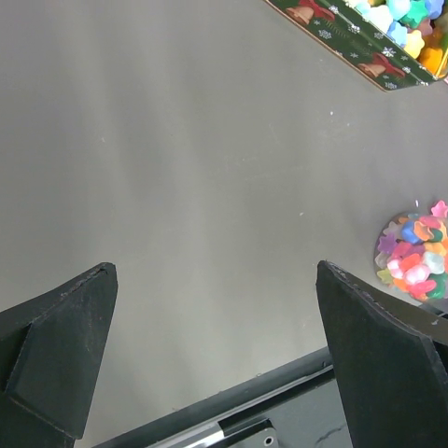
Find: distance between gripper tips and the pink star candy seen at [439, 210]. No need to be exact. Don't use digits. -> thirty-four centimetres
